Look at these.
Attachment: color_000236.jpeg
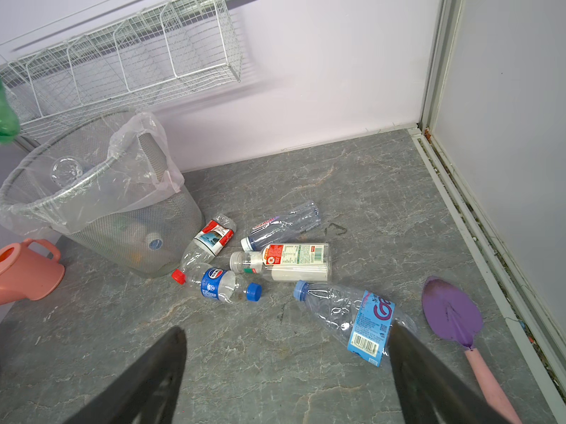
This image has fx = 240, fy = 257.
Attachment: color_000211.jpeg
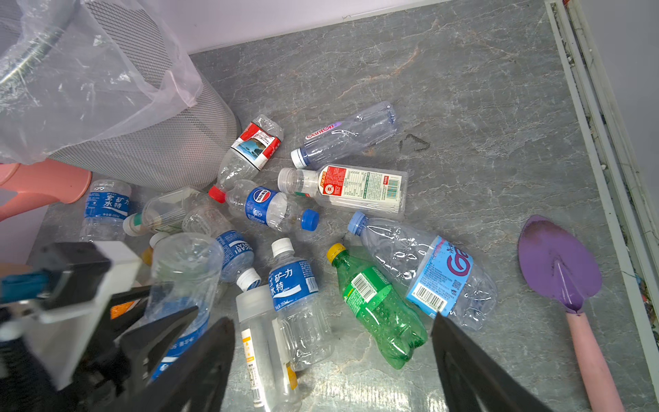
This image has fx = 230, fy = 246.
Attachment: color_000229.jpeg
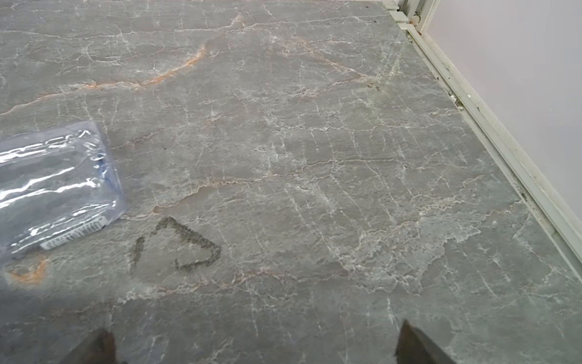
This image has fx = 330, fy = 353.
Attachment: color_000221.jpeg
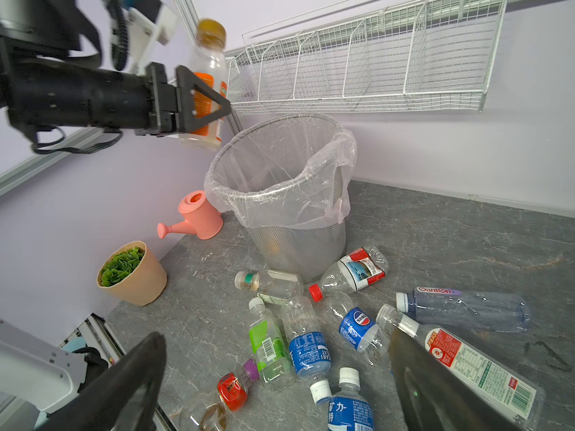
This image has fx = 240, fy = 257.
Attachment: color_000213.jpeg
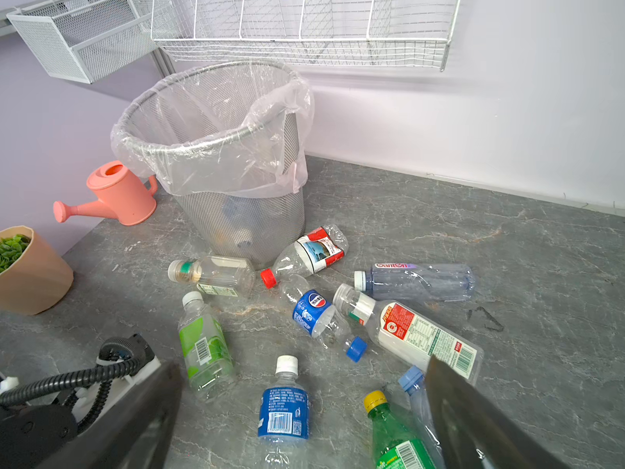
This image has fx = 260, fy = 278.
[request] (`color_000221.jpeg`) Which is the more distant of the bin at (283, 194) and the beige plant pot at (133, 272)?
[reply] the beige plant pot
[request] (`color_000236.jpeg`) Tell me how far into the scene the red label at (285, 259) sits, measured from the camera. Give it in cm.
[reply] about 44.9 centimeters
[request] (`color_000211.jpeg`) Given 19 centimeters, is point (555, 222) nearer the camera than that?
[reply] no
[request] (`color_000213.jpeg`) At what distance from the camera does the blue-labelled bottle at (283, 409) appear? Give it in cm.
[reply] about 32.6 centimeters
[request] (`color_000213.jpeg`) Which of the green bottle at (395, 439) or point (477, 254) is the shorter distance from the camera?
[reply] the green bottle at (395, 439)
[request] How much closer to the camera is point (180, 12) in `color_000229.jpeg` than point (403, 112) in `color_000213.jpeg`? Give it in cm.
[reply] 24.9 centimeters
